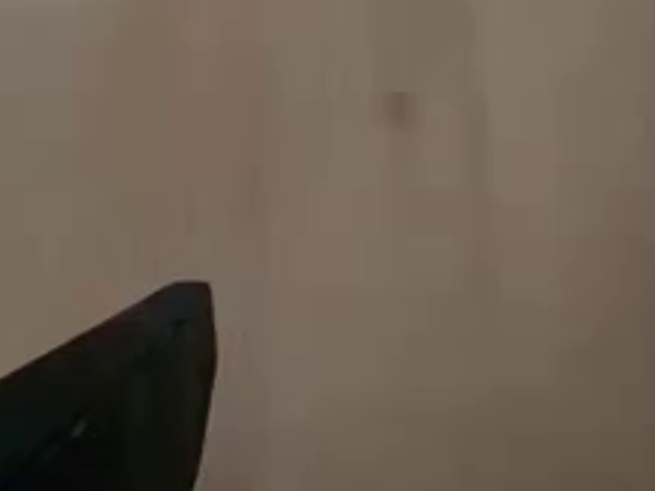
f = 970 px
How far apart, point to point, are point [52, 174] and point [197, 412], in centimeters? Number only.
10.9

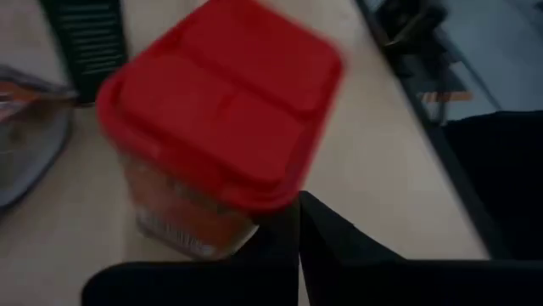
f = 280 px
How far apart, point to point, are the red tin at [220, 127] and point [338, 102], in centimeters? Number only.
15.3

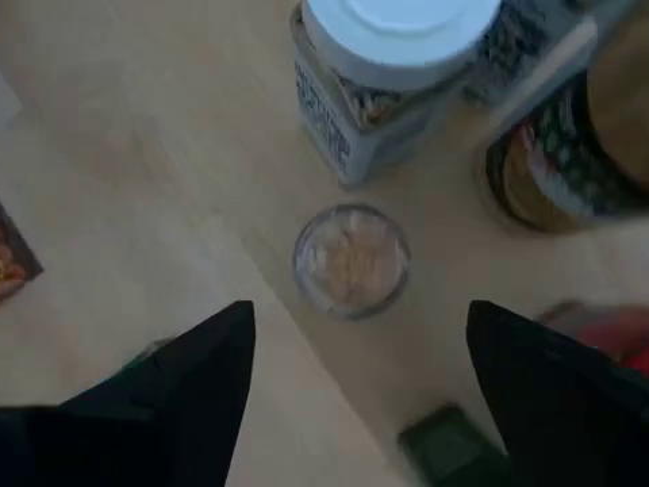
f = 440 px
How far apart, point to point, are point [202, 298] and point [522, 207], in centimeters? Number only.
24.8

